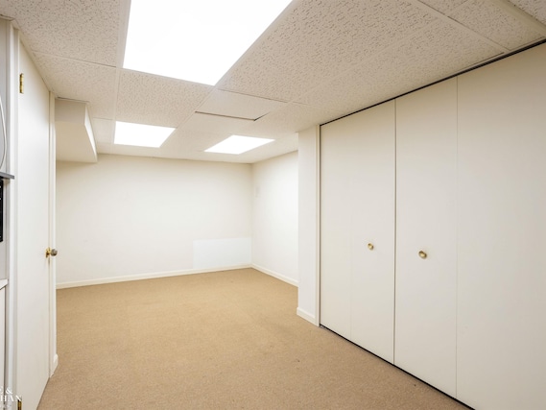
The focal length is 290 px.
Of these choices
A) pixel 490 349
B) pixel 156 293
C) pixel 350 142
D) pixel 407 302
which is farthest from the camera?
pixel 156 293

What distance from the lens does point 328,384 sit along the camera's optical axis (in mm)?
2220

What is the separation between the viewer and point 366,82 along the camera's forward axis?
2.11m

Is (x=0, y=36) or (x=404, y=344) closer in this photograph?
(x=0, y=36)

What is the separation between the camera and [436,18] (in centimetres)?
139

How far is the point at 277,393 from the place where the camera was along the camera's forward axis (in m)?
2.12

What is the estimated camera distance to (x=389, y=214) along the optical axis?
2.49m

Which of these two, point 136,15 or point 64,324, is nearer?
point 136,15

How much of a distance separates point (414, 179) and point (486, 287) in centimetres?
88

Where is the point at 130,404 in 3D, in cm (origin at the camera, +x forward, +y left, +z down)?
(198, 97, 137)

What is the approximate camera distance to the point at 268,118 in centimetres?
294

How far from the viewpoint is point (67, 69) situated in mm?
1873

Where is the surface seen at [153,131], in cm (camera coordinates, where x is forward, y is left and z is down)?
(357, 148, -91)

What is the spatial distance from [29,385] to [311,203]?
9.00ft

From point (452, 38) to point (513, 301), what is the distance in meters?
1.55

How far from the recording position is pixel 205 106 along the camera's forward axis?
255 centimetres

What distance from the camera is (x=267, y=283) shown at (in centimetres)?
502

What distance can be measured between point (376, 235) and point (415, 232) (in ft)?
1.26

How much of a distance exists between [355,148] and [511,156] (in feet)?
4.19

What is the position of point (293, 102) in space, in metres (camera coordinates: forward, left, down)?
(2.50, -0.17, -0.88)

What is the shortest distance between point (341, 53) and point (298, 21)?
40cm

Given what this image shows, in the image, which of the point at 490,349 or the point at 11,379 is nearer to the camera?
the point at 11,379

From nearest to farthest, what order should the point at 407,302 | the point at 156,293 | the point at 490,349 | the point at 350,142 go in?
the point at 490,349 < the point at 407,302 < the point at 350,142 < the point at 156,293
